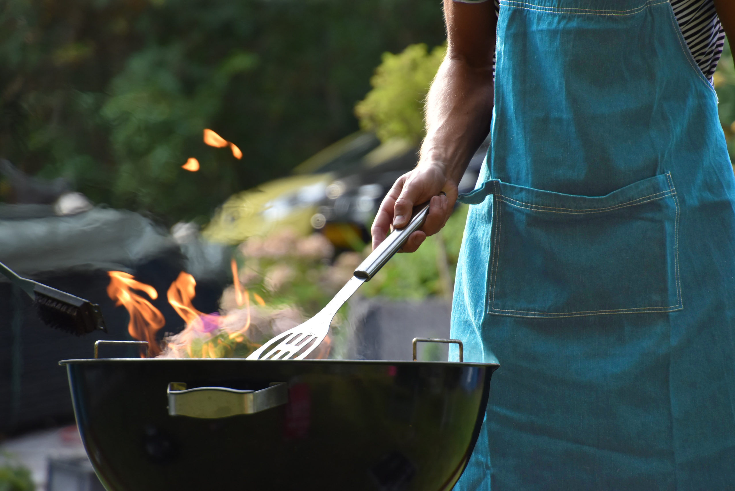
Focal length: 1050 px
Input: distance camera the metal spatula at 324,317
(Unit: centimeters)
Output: 131.6 centimeters.
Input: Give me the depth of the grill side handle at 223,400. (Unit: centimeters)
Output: 114.7 centimeters.
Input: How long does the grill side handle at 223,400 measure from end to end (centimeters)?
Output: 12.9 centimeters.
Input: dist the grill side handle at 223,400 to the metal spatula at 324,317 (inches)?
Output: 8.4 inches.
